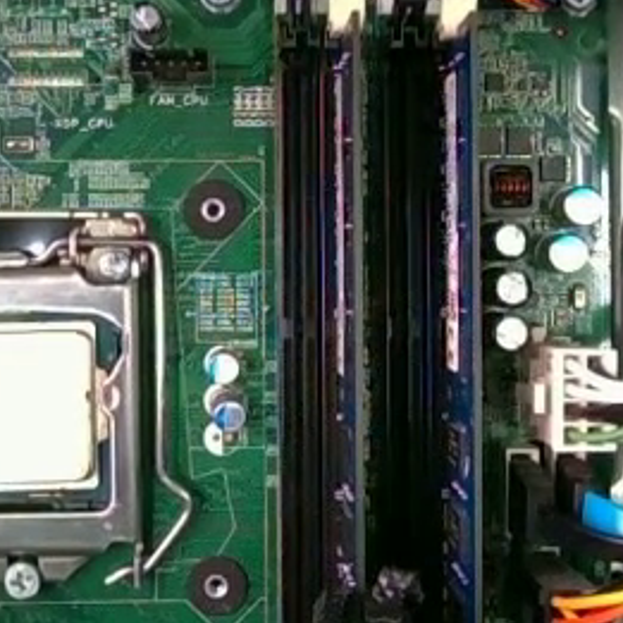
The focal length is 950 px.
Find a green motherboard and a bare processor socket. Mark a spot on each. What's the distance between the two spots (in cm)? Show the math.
Green motherboard: pixel (94, 84), depth ≈ 18.8 cm
Bare processor socket: pixel (17, 406), depth ≈ 18.1 cm
Difference in the image plane ≈ 6.5 cm
Depth difference = 18.8 - 18.1 = 0.7 cm
Total distance = sqrt(difference in the image plane^2 + depth difference^2) = sqrt(6.5^2 + 0.7^2) = 6.5 cm
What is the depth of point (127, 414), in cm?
18.3
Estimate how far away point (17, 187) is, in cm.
18.7
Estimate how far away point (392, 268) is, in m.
0.19
